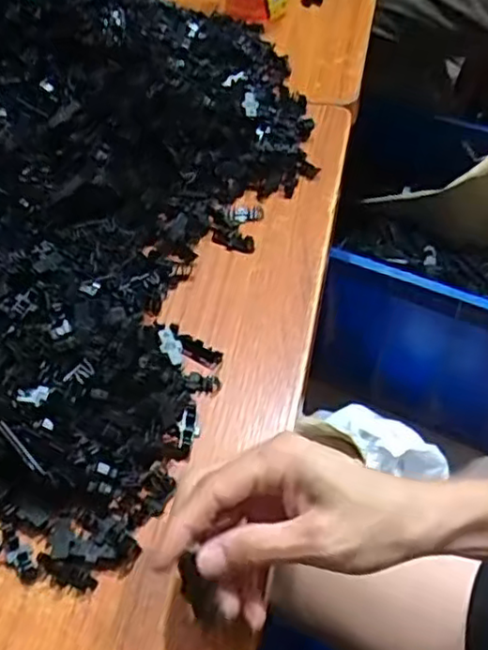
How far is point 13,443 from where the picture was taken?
34.7 centimetres

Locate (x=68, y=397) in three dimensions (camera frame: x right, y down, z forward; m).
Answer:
(-0.100, 0.041, 0.369)

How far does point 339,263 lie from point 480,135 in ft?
1.276

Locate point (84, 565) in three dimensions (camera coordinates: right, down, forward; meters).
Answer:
(-0.083, 0.126, 0.336)

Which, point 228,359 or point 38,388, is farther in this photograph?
point 228,359

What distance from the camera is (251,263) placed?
48.7 centimetres

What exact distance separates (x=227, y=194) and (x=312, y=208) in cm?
6.9

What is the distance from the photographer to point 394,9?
40.85 inches

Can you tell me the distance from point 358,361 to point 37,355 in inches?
27.71

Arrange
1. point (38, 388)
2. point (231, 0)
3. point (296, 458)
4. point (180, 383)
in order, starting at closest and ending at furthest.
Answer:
point (296, 458) → point (38, 388) → point (180, 383) → point (231, 0)

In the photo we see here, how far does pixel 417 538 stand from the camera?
28.8 cm

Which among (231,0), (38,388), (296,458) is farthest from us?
(231,0)

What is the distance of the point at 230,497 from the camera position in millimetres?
284

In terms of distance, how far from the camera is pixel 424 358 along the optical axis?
0.984 metres

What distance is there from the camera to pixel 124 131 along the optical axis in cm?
49.5

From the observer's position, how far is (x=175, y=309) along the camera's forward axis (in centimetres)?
45.7

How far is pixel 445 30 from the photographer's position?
1.074 m

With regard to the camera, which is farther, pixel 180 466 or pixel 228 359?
pixel 228 359

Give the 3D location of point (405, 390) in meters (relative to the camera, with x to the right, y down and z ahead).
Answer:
(0.253, 0.104, 1.033)

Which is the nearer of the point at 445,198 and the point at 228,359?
the point at 228,359

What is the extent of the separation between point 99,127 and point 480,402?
752 mm

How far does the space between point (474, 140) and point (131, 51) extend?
2.482ft

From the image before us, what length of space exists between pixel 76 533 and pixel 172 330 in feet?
0.475
